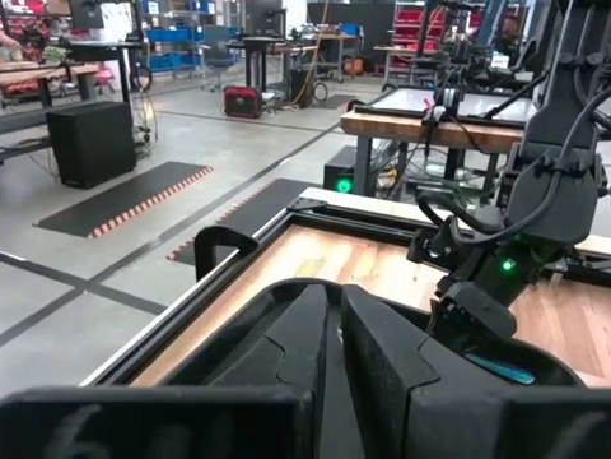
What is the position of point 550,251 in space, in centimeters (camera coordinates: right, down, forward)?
(21.8, 2.0, 36.8)

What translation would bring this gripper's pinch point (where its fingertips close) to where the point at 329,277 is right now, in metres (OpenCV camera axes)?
(0.025, 0.049, 0.485)

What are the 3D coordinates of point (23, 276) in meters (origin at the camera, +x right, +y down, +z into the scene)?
(-1.444, 0.238, 2.068)

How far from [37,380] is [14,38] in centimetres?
287.6

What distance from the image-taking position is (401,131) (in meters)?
1.606

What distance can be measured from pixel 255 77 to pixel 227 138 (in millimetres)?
1610

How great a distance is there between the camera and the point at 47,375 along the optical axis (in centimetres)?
148.5

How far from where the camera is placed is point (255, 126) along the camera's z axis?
16.160 ft

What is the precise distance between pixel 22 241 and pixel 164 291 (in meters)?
1.083

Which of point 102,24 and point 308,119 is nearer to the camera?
point 102,24

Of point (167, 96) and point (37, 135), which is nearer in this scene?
point (37, 135)

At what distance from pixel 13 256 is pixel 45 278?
35.8cm

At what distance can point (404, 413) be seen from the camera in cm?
6.2

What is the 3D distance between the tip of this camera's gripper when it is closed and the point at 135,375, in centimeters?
36.8

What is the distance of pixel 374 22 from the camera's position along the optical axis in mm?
5826

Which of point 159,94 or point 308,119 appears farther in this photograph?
point 159,94

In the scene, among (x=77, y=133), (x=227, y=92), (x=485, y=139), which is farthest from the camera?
(x=227, y=92)

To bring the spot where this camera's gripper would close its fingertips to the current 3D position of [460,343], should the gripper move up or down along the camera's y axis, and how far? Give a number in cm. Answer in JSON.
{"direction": "down", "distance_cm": 8.9}

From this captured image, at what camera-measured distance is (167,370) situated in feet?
1.366

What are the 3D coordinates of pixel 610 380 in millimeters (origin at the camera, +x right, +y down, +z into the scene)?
(320, 158, 431)

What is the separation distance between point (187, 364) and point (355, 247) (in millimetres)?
350

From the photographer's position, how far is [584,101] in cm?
38.4

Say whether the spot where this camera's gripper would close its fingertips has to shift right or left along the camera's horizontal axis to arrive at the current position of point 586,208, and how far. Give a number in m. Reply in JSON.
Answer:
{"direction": "right", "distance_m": 0.214}

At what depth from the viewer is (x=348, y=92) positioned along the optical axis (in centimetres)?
600.6

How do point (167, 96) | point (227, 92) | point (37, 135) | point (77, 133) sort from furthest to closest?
point (167, 96), point (227, 92), point (37, 135), point (77, 133)

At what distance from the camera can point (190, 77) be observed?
6225 mm

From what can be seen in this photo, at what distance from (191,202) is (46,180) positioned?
4.273ft
